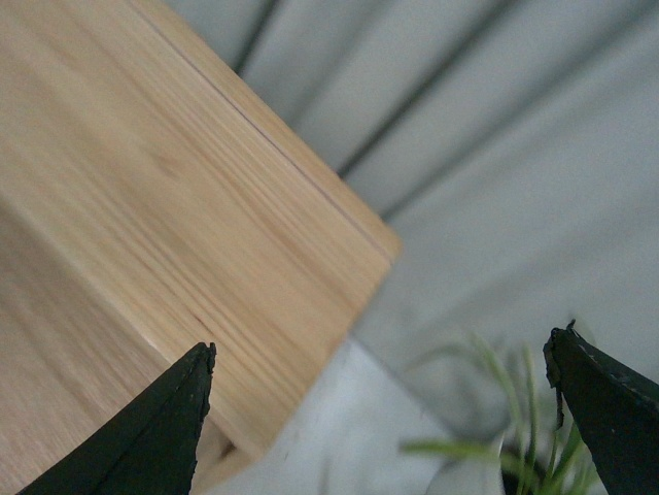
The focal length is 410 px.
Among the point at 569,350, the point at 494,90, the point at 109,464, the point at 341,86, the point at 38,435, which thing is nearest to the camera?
the point at 109,464

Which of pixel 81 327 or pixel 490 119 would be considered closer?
pixel 81 327

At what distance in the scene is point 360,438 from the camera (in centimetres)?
50.6

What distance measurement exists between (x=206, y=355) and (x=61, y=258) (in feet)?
0.469

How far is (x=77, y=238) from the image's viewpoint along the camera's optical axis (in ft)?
0.671

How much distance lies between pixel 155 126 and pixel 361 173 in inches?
8.71

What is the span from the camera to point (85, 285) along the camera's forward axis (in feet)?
0.642

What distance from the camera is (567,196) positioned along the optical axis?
14.69 inches

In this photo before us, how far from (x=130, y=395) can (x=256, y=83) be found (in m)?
0.339

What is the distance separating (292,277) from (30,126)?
0.582 feet

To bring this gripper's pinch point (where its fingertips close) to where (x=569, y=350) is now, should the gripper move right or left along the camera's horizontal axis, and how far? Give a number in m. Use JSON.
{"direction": "right", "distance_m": 0.047}

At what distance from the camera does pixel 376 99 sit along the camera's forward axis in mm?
392

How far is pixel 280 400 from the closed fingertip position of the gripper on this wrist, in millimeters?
137

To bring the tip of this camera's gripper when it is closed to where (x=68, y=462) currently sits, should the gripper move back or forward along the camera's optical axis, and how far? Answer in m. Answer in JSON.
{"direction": "back", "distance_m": 0.035}

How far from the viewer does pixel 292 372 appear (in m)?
0.235

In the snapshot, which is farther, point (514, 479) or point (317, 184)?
point (514, 479)

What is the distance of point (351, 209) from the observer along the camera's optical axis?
39.7 cm

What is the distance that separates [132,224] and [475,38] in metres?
0.300

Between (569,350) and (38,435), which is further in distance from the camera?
(38,435)

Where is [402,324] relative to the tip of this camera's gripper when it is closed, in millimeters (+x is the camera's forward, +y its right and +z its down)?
(437, 87, 72)

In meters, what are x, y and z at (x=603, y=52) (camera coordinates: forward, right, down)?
(0.304, 0.205, -0.150)

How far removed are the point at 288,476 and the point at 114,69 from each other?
0.407m

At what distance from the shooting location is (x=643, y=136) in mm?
323

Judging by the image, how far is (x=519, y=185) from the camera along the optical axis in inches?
15.18

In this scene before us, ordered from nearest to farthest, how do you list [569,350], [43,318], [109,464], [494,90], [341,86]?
[109,464], [569,350], [43,318], [494,90], [341,86]

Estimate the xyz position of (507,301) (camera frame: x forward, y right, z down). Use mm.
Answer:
(452, 196, 54)

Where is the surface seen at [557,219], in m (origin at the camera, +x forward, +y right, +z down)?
(0.387, 0.216, -0.032)
